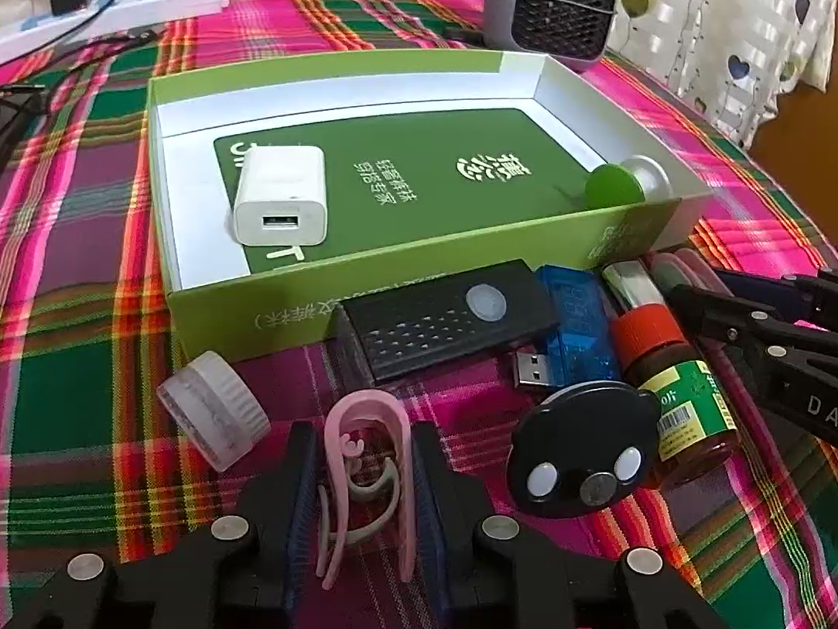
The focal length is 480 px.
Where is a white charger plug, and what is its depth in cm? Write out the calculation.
Position in the image: (279, 201)
Edges: (236, 195), (325, 195)
Apparent span = 325 - 236 = 89 px
Real span: about 3.1 cm
Distance = focal length * real span / apparent span = 480 * 3.1 / 89 = 16.7 cm
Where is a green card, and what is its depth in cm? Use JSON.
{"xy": [408, 177], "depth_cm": 20.6}
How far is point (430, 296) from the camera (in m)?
0.135
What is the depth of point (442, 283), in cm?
13.9
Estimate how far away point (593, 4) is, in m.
0.289
